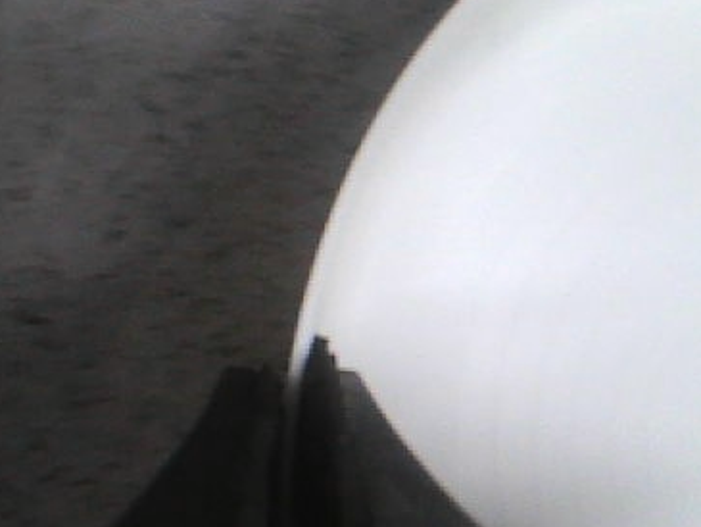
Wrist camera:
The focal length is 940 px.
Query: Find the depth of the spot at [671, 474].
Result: 19.7 centimeters
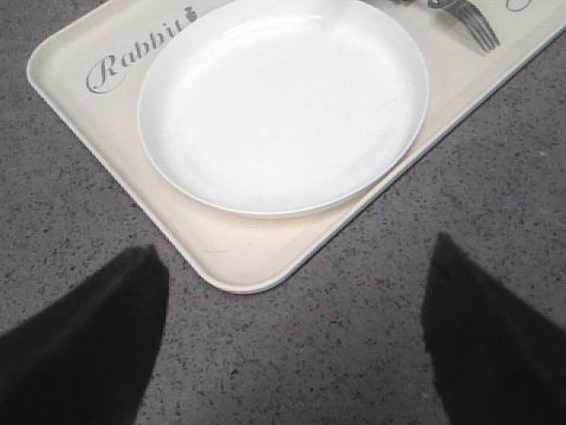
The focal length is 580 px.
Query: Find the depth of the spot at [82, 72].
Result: 41.8 centimeters
